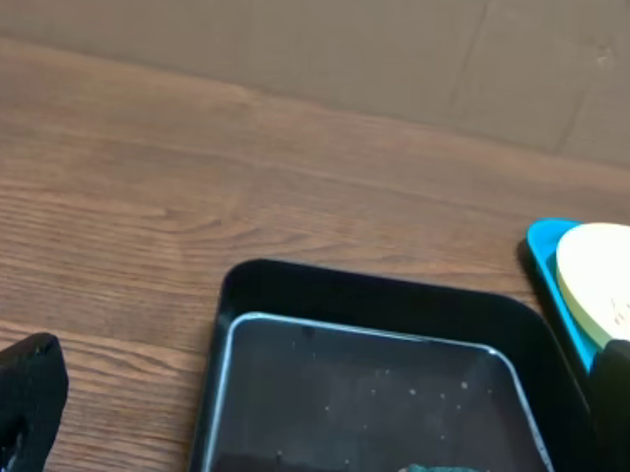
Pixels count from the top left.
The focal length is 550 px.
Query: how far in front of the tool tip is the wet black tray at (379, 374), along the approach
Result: The wet black tray at (379, 374): 15.2 centimetres.
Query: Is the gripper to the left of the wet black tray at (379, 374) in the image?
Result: Yes
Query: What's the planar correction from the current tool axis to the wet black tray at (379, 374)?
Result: Move 2.8 centimetres right and 16.2 centimetres down.
